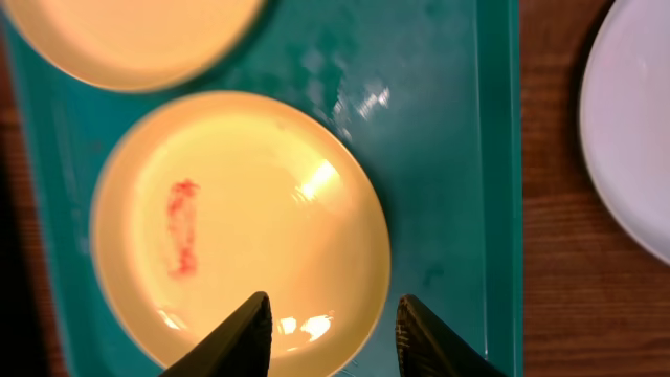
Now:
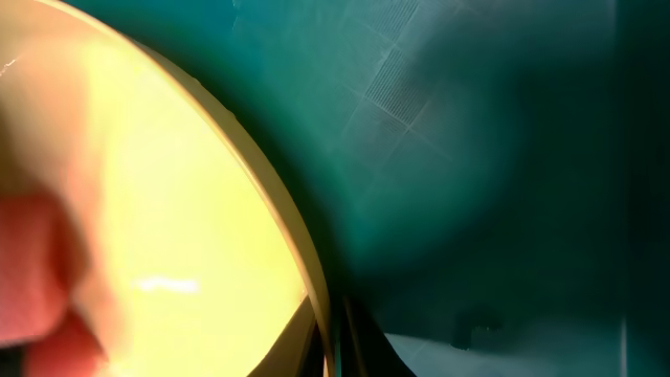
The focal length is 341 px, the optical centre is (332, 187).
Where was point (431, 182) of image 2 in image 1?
[419, 210]
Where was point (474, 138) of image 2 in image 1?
[437, 195]
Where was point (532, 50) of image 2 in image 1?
[457, 167]
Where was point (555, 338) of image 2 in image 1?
[461, 276]
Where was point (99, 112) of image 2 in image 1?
[256, 161]
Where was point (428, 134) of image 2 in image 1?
[420, 191]
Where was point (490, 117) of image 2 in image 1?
[443, 188]
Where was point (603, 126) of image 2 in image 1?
[478, 195]
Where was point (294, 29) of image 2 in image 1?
[371, 144]
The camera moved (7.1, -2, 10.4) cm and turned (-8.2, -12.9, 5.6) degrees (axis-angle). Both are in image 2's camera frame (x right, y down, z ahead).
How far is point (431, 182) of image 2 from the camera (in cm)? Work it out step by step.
Same point in image 1: (419, 210)
Lens distortion: small
Corrected for the turn = (419, 210) rotated by (8.2, 12.9, -5.6) degrees = (507, 147)
Disparity in x = 507 - 431 = 76 px
Pixels from centre = 507 - 332 = 175 px
Depth = (focal length * move right - pixels from centre * move ahead) / disparity = (341 * 7.1 - 175 * 10.4) / 76 = (2421.1 - 1820) / 76 = 601.1 / 76 = 7.9 cm
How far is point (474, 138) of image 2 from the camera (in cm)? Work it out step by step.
Same point in image 1: (437, 195)
Lens distortion: small
Corrected for the turn = (437, 195) rotated by (8.2, 12.9, -5.6) degrees = (528, 129)
Disparity in x = 528 - 474 = 54 px
Pixels from centre = 528 - 332 = 196 px
Depth = (focal length * move right - pixels from centre * move ahead) / disparity = (341 * 7.1 - 196 * 10.4) / 54 = (2421.1 - 2038.4) / 54 = 382.7 / 54 = 7.1 cm
